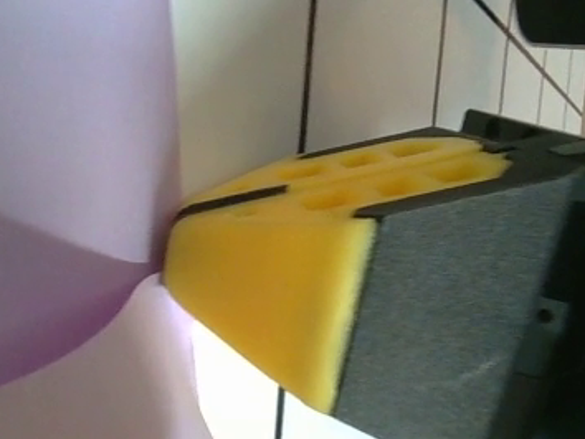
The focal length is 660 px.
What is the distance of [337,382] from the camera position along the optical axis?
0.355ft

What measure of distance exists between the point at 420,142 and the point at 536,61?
0.983ft

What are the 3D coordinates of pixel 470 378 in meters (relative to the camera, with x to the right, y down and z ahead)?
(0.031, 0.028, 0.114)

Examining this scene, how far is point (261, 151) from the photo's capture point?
155 millimetres

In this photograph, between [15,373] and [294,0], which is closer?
[15,373]

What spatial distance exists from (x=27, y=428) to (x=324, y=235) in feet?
0.189

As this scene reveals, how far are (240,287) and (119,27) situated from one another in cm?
5.0

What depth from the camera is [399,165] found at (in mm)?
128

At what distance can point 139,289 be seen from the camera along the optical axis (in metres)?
0.123

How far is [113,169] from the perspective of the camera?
115 millimetres

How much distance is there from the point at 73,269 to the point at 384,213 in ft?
0.172

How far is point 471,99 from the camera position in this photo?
29.7 cm

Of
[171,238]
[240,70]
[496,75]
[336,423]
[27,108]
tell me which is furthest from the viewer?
[496,75]

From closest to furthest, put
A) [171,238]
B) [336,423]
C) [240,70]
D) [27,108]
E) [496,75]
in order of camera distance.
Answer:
[27,108] < [171,238] < [240,70] < [336,423] < [496,75]

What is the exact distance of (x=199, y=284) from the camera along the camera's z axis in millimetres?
118

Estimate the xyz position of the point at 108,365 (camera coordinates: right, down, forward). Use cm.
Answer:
(-3.4, 2.7, 11.7)

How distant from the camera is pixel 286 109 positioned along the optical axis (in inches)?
6.43

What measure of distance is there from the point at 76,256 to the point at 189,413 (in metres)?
0.049

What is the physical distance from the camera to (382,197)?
113mm

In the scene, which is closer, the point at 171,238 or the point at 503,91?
the point at 171,238

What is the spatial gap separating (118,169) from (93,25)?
0.080ft

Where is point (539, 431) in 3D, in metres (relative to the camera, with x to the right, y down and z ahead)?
(0.050, 0.043, 0.132)

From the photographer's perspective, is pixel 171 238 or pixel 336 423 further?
pixel 336 423
